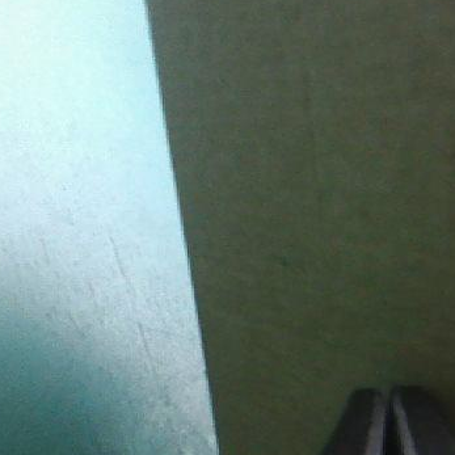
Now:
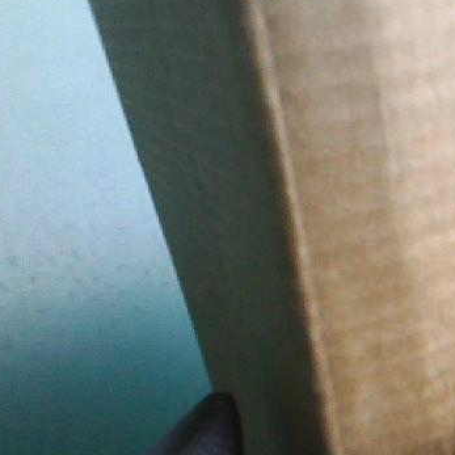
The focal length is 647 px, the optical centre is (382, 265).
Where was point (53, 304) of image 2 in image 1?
out of view
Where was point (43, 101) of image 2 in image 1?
out of view
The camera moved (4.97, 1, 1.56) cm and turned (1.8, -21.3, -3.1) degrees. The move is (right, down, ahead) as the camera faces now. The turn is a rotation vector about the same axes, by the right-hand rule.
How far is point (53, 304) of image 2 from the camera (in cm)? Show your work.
Match in image 1: out of view, so can't triangulate
Estimated depth ≈ 30.4 cm
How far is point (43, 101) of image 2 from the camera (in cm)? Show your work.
Match in image 1: out of view, so can't triangulate
Estimated depth ≈ 33.7 cm
